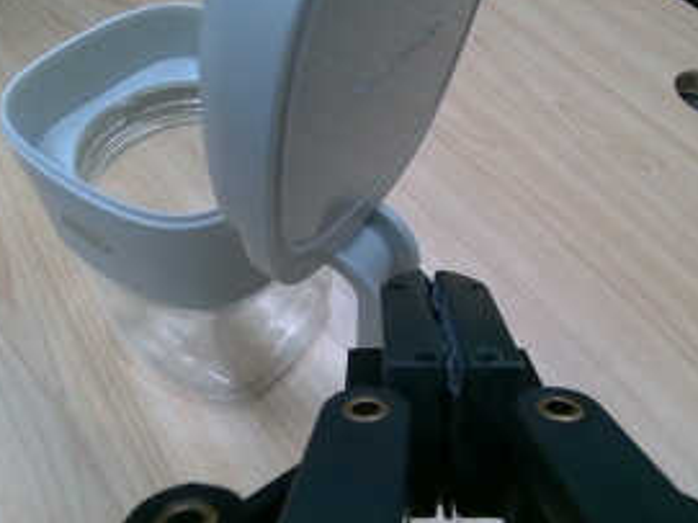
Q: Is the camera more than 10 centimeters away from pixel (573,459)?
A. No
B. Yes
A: A. No
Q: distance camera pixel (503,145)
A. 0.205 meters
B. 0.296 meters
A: B. 0.296 meters
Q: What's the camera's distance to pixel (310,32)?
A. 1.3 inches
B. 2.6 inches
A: B. 2.6 inches
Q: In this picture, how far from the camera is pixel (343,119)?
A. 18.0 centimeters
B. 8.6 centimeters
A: B. 8.6 centimeters
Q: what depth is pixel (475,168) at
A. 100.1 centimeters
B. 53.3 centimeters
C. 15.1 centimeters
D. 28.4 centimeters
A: D. 28.4 centimeters
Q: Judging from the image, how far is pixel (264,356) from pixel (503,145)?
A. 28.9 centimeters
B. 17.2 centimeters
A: B. 17.2 centimeters
